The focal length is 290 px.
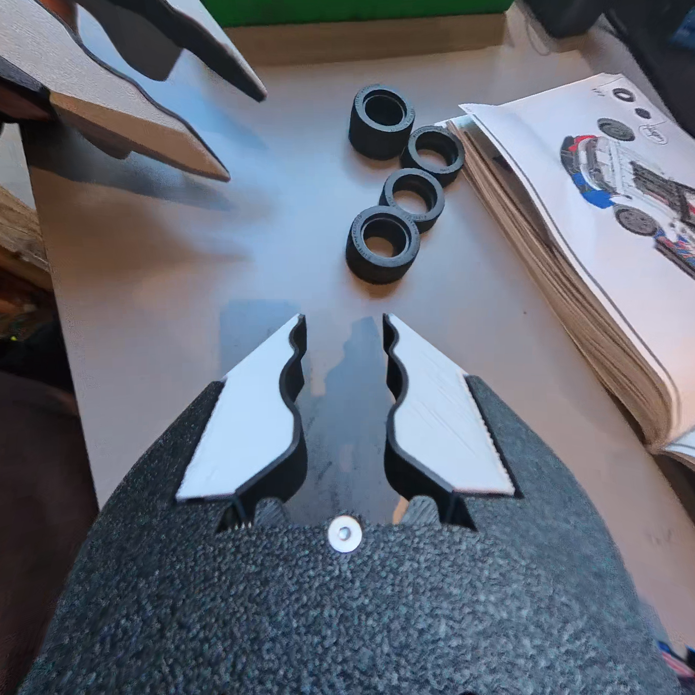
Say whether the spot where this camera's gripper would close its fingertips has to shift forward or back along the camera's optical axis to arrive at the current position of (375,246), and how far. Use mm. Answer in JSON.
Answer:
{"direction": "forward", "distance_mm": 42}

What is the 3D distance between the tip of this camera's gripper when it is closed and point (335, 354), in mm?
29

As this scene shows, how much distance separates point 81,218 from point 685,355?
0.360 meters

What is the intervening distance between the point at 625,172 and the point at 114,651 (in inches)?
12.92

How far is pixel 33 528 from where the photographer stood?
13.1cm

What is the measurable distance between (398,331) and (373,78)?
23.4 cm

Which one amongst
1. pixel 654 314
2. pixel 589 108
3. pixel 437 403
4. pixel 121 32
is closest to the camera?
pixel 437 403

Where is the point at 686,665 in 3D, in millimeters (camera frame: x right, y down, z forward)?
(161, 151, 138)

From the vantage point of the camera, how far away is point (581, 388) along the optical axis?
0.189 meters

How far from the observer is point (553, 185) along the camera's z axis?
0.624 ft

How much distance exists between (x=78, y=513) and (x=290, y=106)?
28.0cm

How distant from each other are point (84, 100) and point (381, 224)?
0.141 meters

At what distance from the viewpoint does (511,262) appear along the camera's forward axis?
0.206m

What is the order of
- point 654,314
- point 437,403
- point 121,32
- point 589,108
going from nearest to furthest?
point 437,403
point 121,32
point 654,314
point 589,108

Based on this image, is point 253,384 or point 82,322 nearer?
point 253,384

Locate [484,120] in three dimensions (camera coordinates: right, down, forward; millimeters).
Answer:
(94, -156, 200)

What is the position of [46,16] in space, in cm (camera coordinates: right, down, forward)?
(-10.7, -11.8, 10.4)

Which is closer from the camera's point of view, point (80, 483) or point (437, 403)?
point (437, 403)

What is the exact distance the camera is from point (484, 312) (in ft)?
0.635

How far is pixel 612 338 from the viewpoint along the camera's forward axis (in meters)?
0.174

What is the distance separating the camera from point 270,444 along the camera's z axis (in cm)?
7.2

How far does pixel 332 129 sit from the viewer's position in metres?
0.213

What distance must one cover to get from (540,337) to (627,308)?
4.5cm

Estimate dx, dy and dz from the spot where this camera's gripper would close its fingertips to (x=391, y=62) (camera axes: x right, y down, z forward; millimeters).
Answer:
(36, -217, 84)

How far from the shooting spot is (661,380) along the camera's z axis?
0.521ft

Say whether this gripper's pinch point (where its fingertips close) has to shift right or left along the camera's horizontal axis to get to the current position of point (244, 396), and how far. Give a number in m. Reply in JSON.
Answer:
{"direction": "left", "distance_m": 0.030}

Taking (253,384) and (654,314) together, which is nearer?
(253,384)
